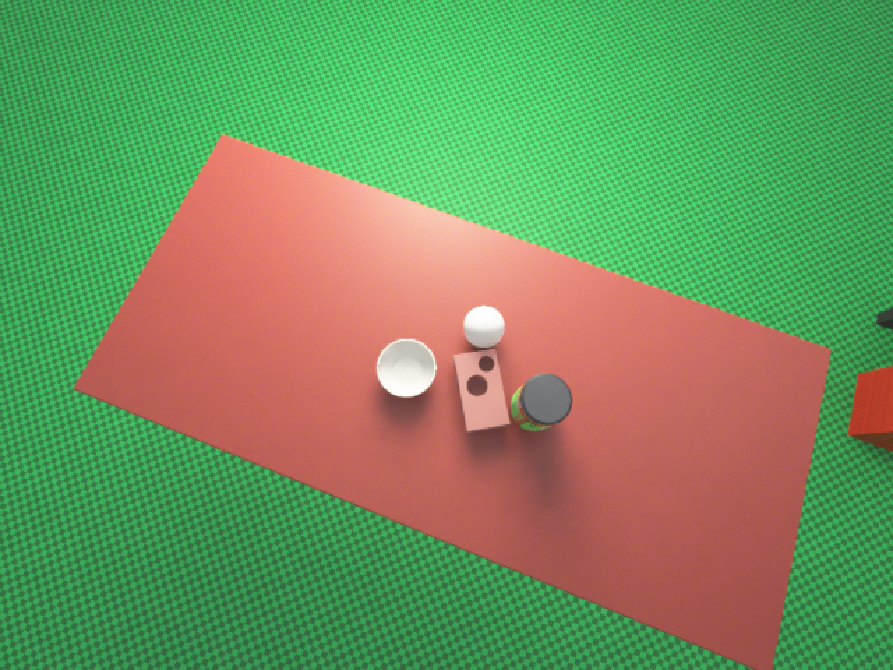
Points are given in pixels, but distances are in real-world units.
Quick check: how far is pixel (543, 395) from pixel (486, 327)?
Approximately 142 mm.

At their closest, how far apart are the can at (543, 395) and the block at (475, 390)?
Approximately 10 mm.

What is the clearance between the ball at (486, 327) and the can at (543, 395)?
Approximately 79 mm.

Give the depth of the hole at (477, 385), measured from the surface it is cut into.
Approximately 27 mm.

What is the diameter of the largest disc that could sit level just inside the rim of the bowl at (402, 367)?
Approximately 89 mm.

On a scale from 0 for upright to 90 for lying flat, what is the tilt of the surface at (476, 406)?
Approximately 90°.

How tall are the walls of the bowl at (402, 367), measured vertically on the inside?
Approximately 33 mm.

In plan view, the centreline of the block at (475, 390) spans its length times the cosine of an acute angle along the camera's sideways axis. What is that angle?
Approximately 80°.

